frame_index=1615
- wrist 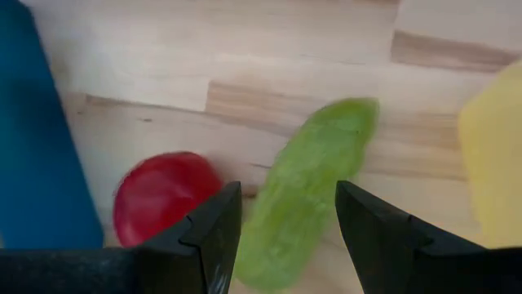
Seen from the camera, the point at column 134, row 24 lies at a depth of 210 mm.
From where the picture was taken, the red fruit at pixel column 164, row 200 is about 147 mm away.
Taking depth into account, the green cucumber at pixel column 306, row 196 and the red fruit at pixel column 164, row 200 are 78 mm apart.
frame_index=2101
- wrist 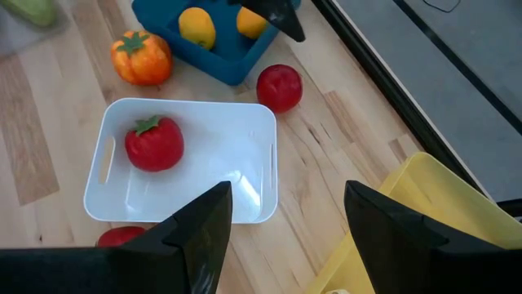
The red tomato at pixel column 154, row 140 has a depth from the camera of 307 mm.
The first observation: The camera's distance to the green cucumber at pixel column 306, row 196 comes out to 146 mm.
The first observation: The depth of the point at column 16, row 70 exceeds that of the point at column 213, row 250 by 135 mm.
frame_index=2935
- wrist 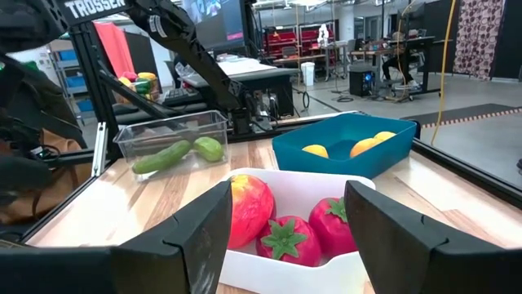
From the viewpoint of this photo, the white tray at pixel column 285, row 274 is 241 mm away.
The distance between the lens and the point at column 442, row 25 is 3907 mm.
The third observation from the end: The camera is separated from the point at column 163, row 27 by 203 mm.
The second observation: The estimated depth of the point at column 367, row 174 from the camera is 387 mm.
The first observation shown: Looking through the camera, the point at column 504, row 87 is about 146 mm away.
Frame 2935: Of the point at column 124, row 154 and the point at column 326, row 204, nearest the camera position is the point at column 326, row 204.
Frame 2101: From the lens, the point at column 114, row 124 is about 309 mm away.
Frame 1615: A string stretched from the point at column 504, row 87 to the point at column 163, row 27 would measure 224 mm.
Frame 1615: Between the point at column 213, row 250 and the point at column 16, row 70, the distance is 239 mm.
